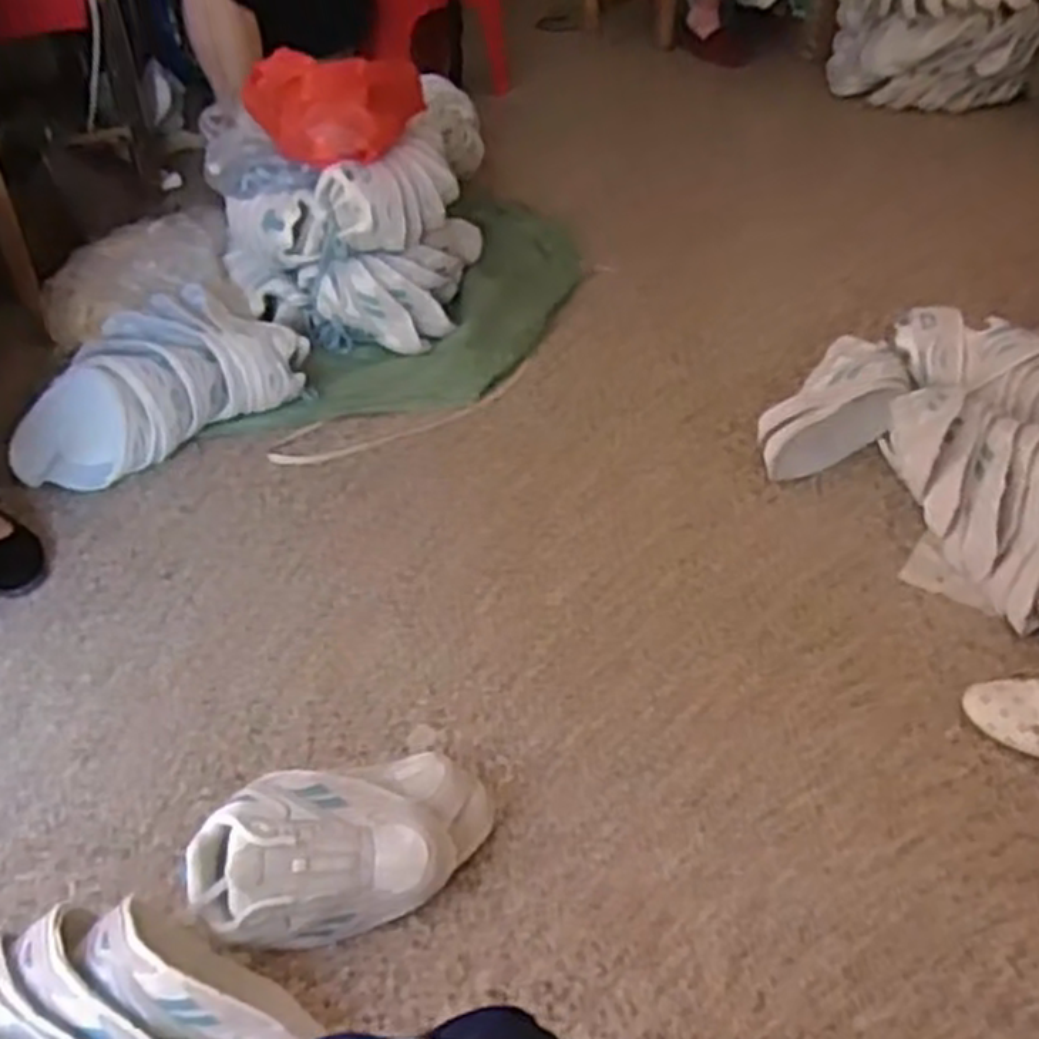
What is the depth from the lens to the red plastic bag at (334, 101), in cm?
151.2
